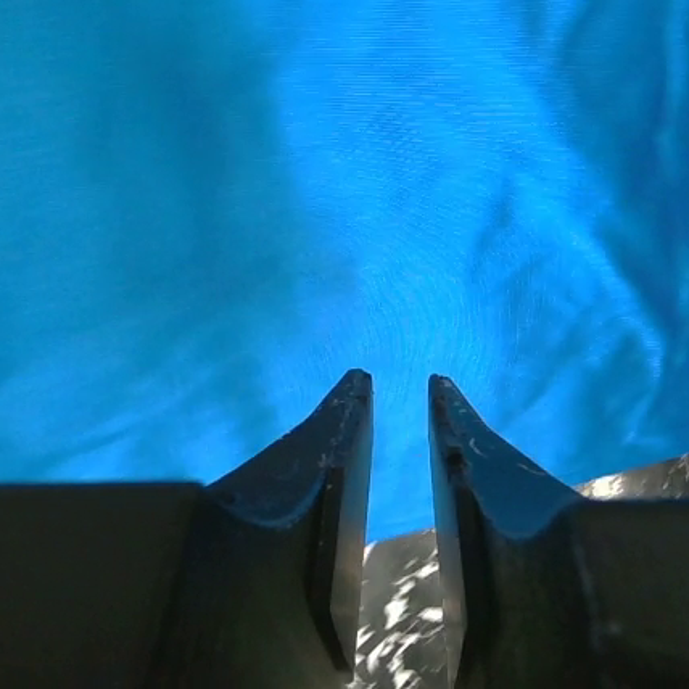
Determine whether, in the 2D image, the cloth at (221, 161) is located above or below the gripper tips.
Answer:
above
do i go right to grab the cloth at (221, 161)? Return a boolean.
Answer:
false
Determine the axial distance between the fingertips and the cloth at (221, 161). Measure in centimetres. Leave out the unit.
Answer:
4.3
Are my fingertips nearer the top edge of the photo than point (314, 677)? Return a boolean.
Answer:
true
